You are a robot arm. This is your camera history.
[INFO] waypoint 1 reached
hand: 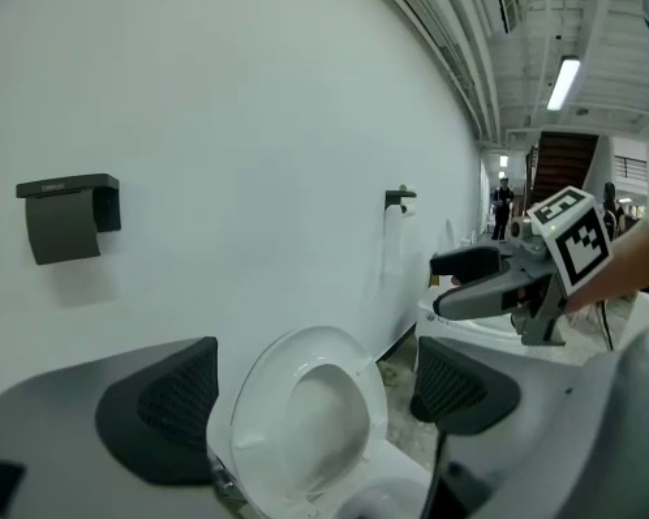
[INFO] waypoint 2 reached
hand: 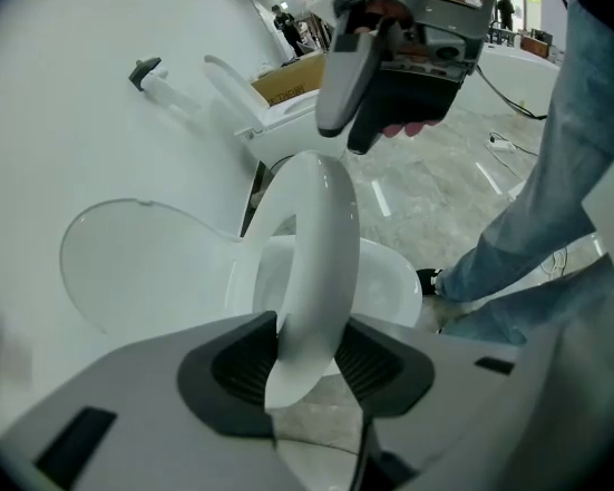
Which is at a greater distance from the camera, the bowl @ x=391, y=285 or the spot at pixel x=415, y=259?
the spot at pixel x=415, y=259
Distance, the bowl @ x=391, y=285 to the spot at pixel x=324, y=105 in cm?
37.1 centimetres
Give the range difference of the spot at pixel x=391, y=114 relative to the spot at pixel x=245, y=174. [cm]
-102.8 centimetres
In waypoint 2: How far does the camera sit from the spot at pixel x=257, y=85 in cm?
99.3 centimetres
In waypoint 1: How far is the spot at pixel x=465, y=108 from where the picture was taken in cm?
218.6 centimetres
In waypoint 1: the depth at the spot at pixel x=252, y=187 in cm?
46.7 centimetres
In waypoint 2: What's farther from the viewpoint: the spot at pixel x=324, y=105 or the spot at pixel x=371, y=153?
the spot at pixel x=371, y=153
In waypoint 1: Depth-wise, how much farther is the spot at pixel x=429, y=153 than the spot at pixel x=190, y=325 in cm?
82.9 centimetres
